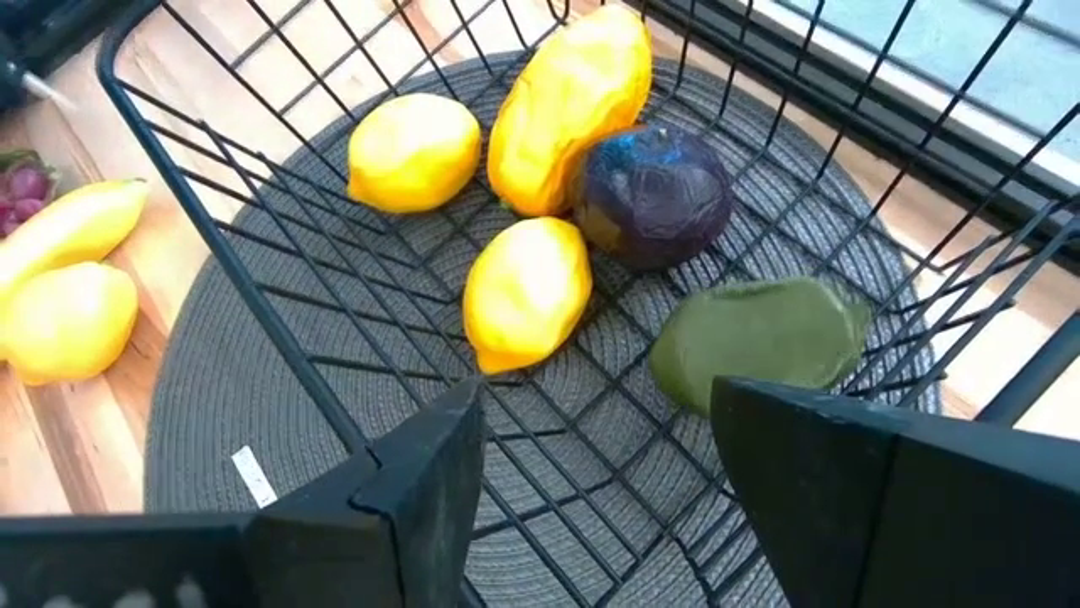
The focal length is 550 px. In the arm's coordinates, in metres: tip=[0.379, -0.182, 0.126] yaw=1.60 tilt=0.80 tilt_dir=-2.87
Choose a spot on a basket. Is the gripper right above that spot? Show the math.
Basket: pixel (628, 509)
Spot straight below the gripper: (654, 473)
Error right in the picture ≈ -0.011 m
Error up in the picture ≈ -0.014 m
Picture right, in the arm's axes = (cos(yaw), sin(yaw)) = (cos(1.60), sin(1.60)) = (-0.029, 1.000)
Picture up, in the arm's axes = (-sin(yaw), cos(yaw)) = (-1.000, -0.029)
Move = error right * picture right + error up * picture up = -0.011 * (-0.029, 1.000) + (-0.014) * (-1.000, -0.029) = (0.014, -0.011) m
New position = tip + move = (0.379, -0.182) + (0.014, -0.011) = (0.393, -0.193) m
Distance to move = sqrt(0.014^2 + (-0.011)^2) = 0.018 m
Lined up (within 0.02 m)? 0.018 < 0.02, so yes
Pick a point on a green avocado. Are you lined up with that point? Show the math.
Green avocado: pixel (763, 330)
Spot straight below the gripper: (654, 473)
Error right in the picture ≈ 0.044 m
Error up in the picture ≈ 0.042 m
Picture right, in the arm's axes = (cos(yaw), sin(yaw)) = (cos(1.60), sin(1.60)) = (-0.029, 1.000)
Picture up, in the arm's axes = (-sin(yaw), cos(yaw)) = (-1.000, -0.029)
Move = error right * picture right + error up * picture up = 0.044 * (-0.029, 1.000) + 0.042 * (-1.000, -0.029) = (-0.043, 0.043) m
New position = tip + move = (0.379, -0.182) + (-0.043, 0.043) = (0.336, -0.139) m
Distance to move = sqrt((-0.043)^2 + 0.043^2) = 0.061 m
Lined up (within 0.02 m)? 0.061 >= 0.02, so no
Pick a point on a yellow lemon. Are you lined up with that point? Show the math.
Yellow lemon: pixel (530, 276)
Spot straight below the gripper: (654, 473)
Error right in the picture ≈ -0.040 m
Error up in the picture ≈ 0.071 m
Picture right, in the arm's axes = (cos(yaw), sin(yaw)) = (cos(1.60), sin(1.60)) = (-0.029, 1.000)
Picture up, in the arm's axes = (-sin(yaw), cos(yaw)) = (-1.000, -0.029)
Move = error right * picture right + error up * picture up = -0.040 * (-0.029, 1.000) + 0.071 * (-1.000, -0.029) = (-0.070, -0.042) m
New position = tip + move = (0.379, -0.182) + (-0.070, -0.042) = (0.309, -0.224) m
Distance to move = sqrt((-0.070)^2 + (-0.042)^2) = 0.082 m
Lined up (within 0.02 m)? 0.082 >= 0.02, so no
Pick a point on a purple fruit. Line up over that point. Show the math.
Purple fruit: pixel (650, 183)
Spot straight below the gripper: (654, 473)
Error right in the picture ≈ 0.010 m
Error up in the picture ≈ 0.098 m
Picture right, in the arm's axes = (cos(yaw), sin(yaw)) = (cos(1.60), sin(1.60)) = (-0.029, 1.000)
Picture up, in the arm's axes = (-sin(yaw), cos(yaw)) = (-1.000, -0.029)
Move = error right * picture right + error up * picture up = 0.010 * (-0.029, 1.000) + 0.098 * (-1.000, -0.029) = (-0.098, 0.007) m
New position = tip + move = (0.379, -0.182) + (-0.098, 0.007) = (0.281, -0.175) m
Distance to move = sqrt((-0.098)^2 + 0.007^2) = 0.098 m
Already lined up (within 0.02 m)? 0.098 >= 0.02, so no
